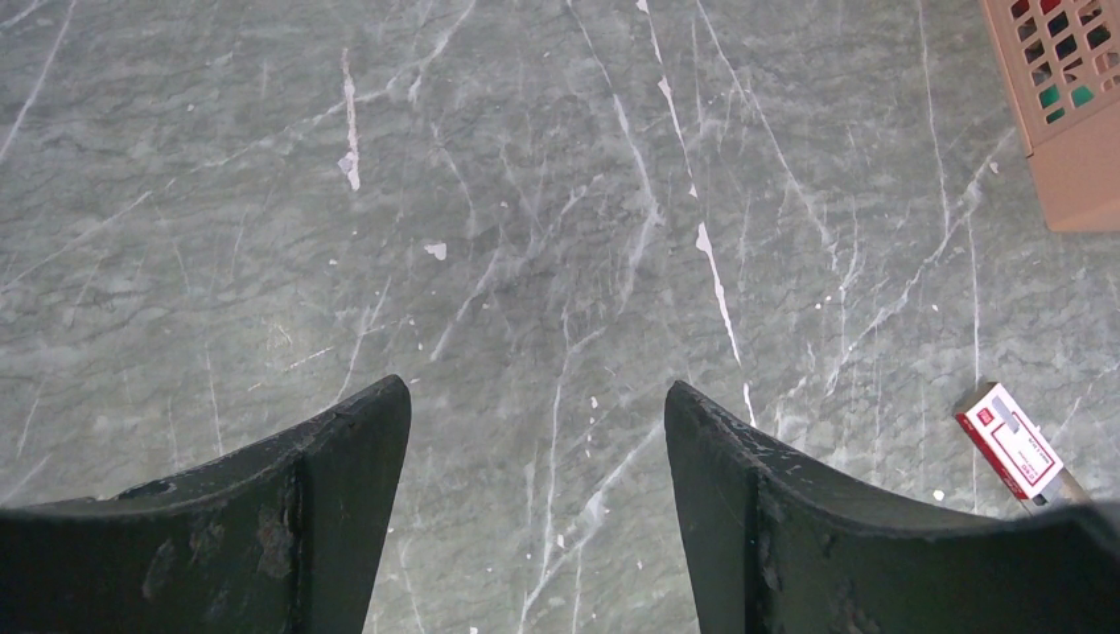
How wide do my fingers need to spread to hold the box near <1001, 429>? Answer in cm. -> 4 cm.
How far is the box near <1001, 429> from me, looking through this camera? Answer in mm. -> 378 mm.
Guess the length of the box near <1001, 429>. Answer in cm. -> 7 cm.
